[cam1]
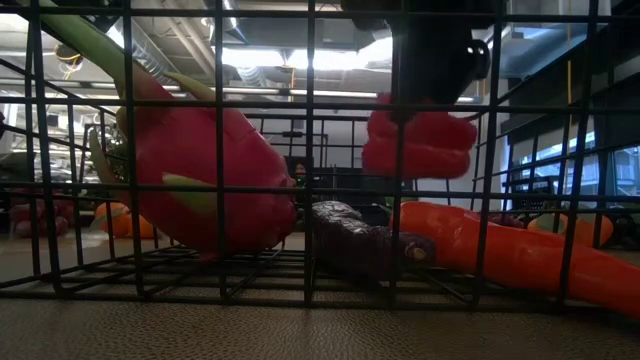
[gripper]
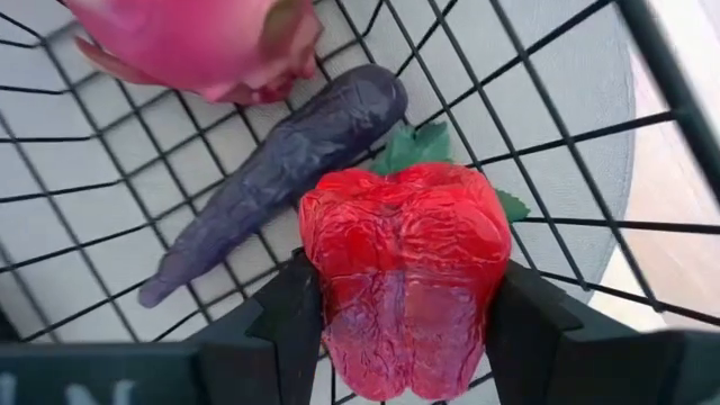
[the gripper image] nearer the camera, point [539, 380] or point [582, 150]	Point [539, 380]
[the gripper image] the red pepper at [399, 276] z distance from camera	3 inches
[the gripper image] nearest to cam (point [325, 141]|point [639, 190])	Point [325, 141]
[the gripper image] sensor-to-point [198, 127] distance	8 inches
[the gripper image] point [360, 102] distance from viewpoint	6 inches
